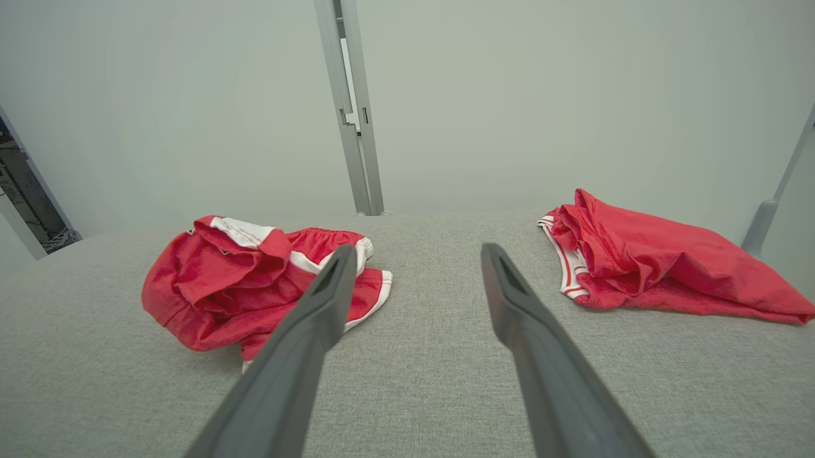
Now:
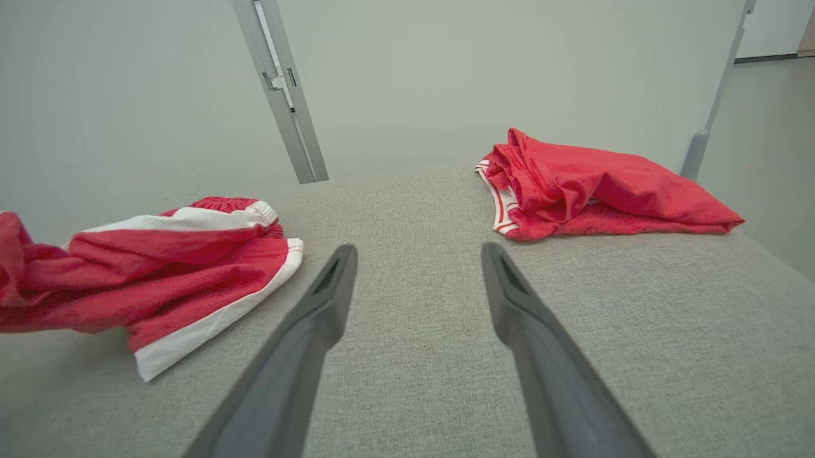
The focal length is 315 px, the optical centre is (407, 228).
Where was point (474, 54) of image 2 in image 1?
[539, 107]
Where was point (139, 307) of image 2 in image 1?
[239, 328]
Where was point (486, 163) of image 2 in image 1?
[551, 219]
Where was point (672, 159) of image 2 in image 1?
[736, 229]
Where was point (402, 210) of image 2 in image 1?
[468, 259]
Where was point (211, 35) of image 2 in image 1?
[298, 72]
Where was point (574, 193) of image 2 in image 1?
[649, 268]
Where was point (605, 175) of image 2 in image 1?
[682, 255]
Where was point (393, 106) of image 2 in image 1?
[454, 148]
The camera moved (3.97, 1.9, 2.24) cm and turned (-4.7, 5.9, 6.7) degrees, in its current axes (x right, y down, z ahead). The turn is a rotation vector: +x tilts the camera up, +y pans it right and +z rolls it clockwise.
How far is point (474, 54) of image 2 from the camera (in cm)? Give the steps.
Match in image 1: (539, 107)
Lens distortion: small
Corrected for the turn = (539, 107) rotated by (4.7, -5.9, -6.7) degrees = (490, 68)
Disparity in x = 490 − 474 = 16 px
Pixels from centre = 490 − 407 = 83 px
Depth = (focal length × move right − pixels from centre × move ahead) / disparity = (315 × 3.97 − 83 × 2.24) / 16 = (1250.55 − 185.92) / 16 = 1064.63 / 16 = 66.5 cm
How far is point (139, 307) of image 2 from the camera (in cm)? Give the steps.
Match in image 1: (239, 328)
Lens distortion: too large to triangulate
Depth by eye ≈ 21.1 cm
